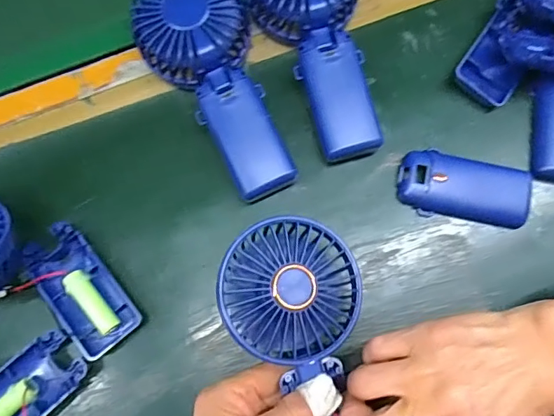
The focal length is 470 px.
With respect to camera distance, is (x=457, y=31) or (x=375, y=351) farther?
(x=457, y=31)

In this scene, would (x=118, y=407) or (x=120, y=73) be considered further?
(x=120, y=73)

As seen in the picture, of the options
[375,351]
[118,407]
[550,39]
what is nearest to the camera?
[375,351]

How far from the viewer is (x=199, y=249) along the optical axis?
0.343 m

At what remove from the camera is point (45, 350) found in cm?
32.6

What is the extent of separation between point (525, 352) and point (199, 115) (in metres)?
0.255

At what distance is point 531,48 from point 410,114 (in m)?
0.105

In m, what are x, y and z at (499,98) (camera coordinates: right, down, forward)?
(0.168, -0.083, 0.352)

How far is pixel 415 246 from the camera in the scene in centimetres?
33.8

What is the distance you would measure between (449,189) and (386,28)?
145 mm

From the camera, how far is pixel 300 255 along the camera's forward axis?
1.017 feet

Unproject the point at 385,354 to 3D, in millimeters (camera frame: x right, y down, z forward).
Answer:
(60, 81, 259)

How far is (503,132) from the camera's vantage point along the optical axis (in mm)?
358

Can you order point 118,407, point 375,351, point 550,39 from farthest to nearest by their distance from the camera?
point 550,39
point 118,407
point 375,351

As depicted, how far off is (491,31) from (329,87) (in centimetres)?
13.9

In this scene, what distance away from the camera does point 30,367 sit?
32.8 centimetres

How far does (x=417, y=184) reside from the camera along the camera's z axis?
33.4cm

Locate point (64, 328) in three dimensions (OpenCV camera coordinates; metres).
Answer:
(-0.144, 0.082, 0.324)

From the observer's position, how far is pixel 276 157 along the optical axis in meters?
0.333

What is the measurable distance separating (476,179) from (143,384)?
27.2cm

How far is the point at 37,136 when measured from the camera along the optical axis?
0.366 meters

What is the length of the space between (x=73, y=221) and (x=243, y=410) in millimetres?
179

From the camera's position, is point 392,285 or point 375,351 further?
point 392,285
